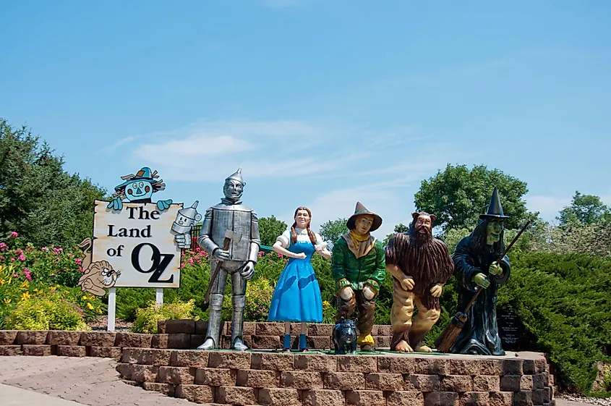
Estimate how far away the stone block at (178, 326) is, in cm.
849.2
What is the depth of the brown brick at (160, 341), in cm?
849.2
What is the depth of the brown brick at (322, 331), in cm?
928.9
